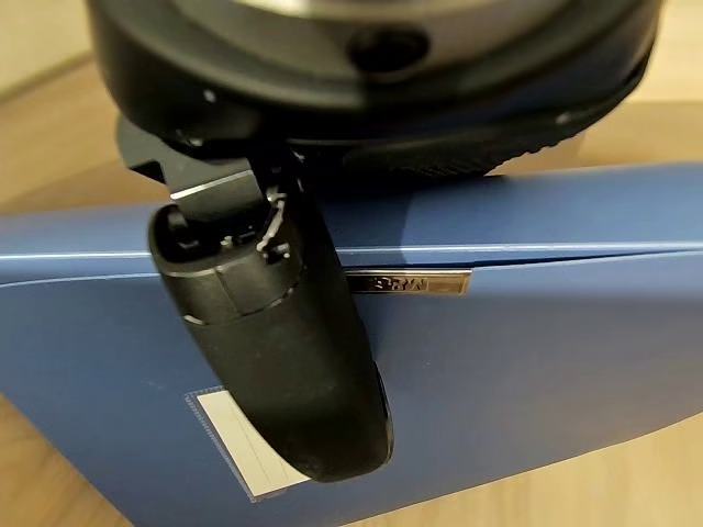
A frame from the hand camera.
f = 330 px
Camera-wise, the spot at (472,426) or the spot at (129,289), which is closer?
spot at (129,289)
depth from camera for the spot at (684,261)
(Unit: m) Number only.
0.090
Which is farther out, the spot at (413,168) or the spot at (109,390)?
spot at (109,390)
